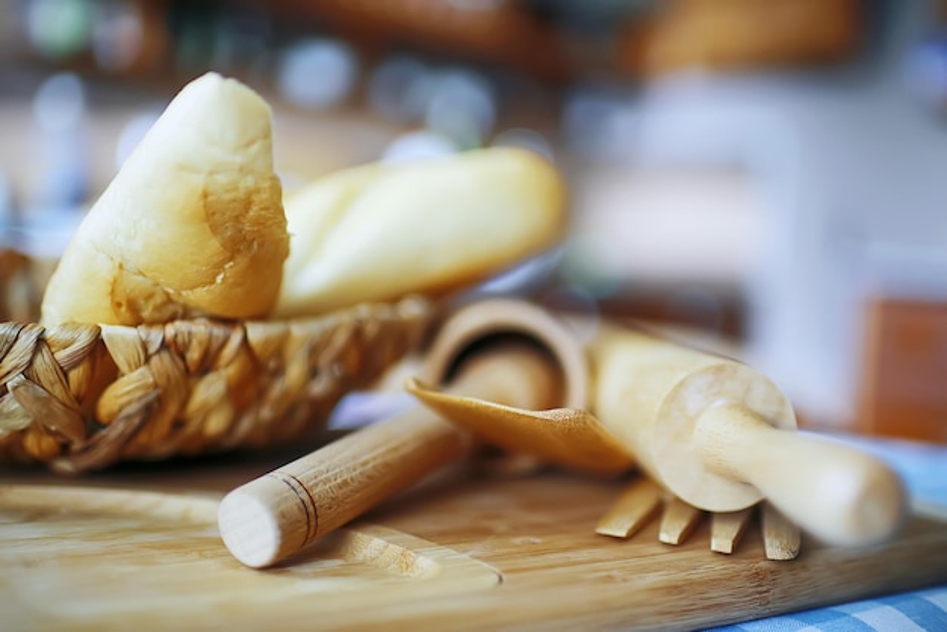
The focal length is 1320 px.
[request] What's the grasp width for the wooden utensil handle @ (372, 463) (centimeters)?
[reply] I'd put it at 2.8 centimeters.
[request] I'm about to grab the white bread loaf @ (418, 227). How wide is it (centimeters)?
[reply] It measures about 7.1 centimeters.
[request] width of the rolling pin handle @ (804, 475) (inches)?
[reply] It's about 1.1 inches across.
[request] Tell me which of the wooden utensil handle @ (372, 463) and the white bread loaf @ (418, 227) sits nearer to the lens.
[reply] Going with the wooden utensil handle.
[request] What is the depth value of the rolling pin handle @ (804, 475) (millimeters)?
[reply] Around 458 millimeters.
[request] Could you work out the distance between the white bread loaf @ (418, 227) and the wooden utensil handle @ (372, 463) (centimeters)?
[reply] Around 18.1 centimeters, point to point.
